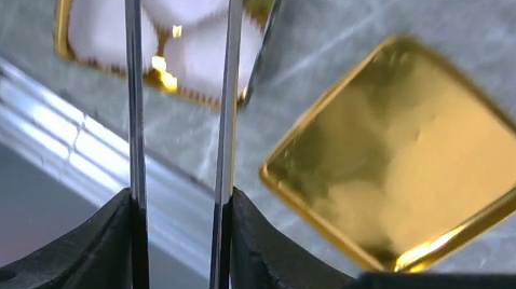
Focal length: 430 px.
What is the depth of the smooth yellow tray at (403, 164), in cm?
37.2
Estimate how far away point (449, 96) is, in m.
0.334
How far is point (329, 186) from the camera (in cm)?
39.1
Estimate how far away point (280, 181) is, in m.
0.402
